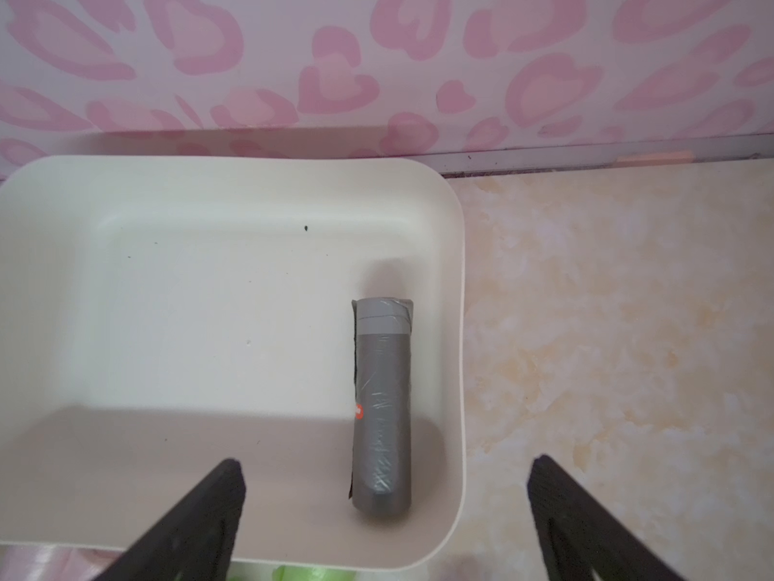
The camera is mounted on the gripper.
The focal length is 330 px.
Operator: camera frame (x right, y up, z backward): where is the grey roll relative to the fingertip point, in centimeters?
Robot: 0.1, -2.7, -14.8
